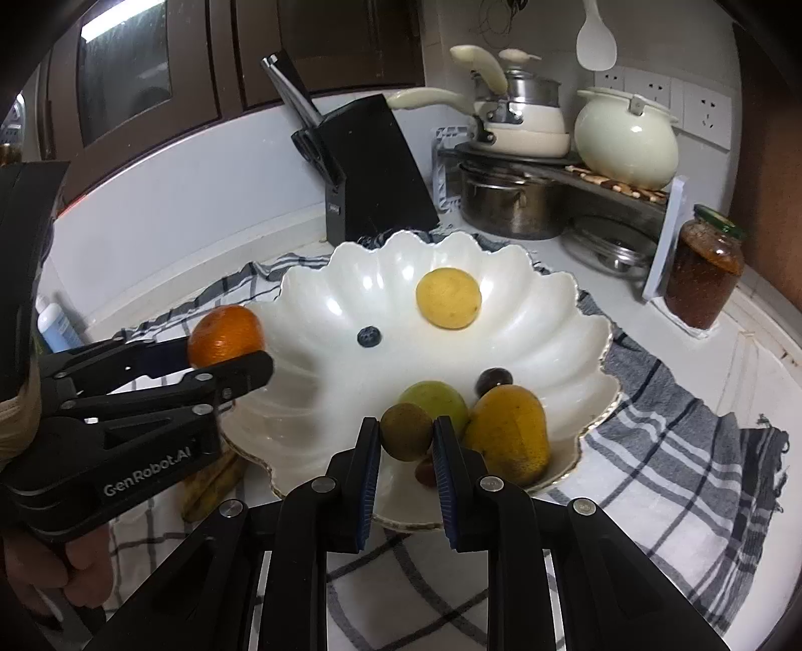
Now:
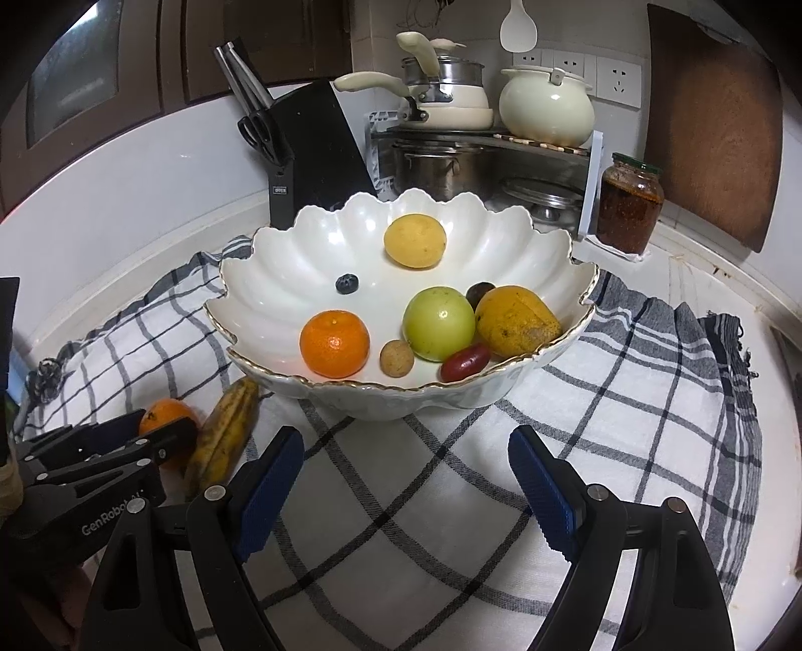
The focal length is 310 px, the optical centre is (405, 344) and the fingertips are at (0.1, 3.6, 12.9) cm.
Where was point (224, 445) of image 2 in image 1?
[216, 485]
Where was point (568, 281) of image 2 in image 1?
[587, 390]
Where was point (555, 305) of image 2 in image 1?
[561, 417]
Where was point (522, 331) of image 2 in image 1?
[498, 459]
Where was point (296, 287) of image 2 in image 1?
[319, 334]
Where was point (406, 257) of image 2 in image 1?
[433, 317]
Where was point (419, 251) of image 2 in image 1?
[446, 315]
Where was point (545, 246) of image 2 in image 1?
[578, 338]
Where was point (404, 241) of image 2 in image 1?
[431, 302]
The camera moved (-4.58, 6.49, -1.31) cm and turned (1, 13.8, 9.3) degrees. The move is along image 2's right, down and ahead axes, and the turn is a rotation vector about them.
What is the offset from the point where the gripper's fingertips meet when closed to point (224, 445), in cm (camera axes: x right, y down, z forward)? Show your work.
Same point in image 1: (216, 485)
Lens distortion: too large to triangulate
Estimated depth ≈ 15.1 cm
Right of the camera ≈ -10.5 cm
Down from the camera ≈ 5.9 cm
Offset = (right, down, depth) − fingertips = (-10.5, 5.9, 15.1) − (0.1, 3.6, 12.9) = (-10.6, 2.3, 2.2) cm
Between the fingers? no
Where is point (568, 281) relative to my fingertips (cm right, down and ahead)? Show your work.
Same point in image 1: (587, 390)
Lens distortion: too large to triangulate
Estimated depth ≈ 20.9 cm
Right of the camera ≈ 12.4 cm
Down from the camera ≈ -4.8 cm
Offset = (right, down, depth) − fingertips = (12.4, -4.8, 20.9) − (0.1, 3.6, 12.9) = (12.3, -8.4, 8.0) cm
Between the fingers? no
